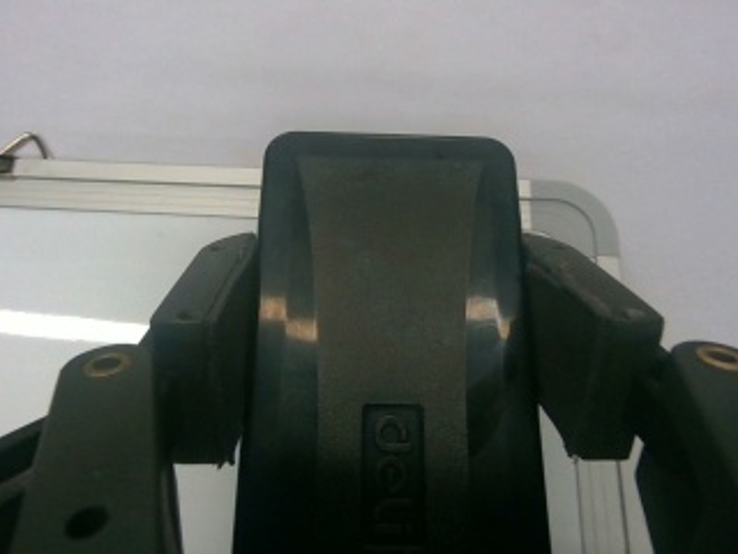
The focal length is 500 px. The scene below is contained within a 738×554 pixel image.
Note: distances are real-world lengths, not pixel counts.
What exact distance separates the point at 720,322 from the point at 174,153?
0.615ft

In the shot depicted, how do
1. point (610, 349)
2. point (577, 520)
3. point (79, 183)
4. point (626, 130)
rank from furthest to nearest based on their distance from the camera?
1. point (626, 130)
2. point (79, 183)
3. point (577, 520)
4. point (610, 349)

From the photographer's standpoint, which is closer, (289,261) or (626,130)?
(289,261)

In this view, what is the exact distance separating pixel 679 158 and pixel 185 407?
0.596ft

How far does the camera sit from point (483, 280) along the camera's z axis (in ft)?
0.292

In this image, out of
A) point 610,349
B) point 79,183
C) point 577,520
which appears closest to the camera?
point 610,349

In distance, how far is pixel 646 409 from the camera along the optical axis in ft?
0.237

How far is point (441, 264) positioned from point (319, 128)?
110 millimetres

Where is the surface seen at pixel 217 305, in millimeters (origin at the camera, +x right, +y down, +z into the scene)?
(-22, 4, 74)

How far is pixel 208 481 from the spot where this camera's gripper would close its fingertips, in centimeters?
7.0

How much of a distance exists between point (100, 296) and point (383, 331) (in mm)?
107

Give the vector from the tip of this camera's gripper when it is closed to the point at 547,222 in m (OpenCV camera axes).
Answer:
(0.051, -0.023, 0.043)

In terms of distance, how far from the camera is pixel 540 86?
0.619ft

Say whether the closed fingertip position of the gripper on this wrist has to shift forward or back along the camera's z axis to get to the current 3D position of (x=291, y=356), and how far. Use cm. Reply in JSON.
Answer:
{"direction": "back", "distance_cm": 3.0}

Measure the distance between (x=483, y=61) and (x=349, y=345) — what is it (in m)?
0.152

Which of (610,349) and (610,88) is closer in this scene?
(610,349)

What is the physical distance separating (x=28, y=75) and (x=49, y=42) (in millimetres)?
17

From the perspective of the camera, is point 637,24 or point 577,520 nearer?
point 577,520

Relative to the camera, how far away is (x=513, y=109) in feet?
0.606

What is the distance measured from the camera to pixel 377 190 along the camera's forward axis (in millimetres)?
94

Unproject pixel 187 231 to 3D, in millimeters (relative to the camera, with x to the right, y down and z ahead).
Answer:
(-58, -14, 157)

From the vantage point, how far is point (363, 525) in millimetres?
72

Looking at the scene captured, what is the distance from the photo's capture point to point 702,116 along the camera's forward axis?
18.5cm

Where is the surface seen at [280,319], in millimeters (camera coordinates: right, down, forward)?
(-15, 7, 86)

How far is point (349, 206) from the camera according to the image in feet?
0.305

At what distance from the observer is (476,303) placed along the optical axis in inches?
3.42

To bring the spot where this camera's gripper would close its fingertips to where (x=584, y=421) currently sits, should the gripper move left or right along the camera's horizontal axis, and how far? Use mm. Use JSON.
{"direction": "right", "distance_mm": 29}
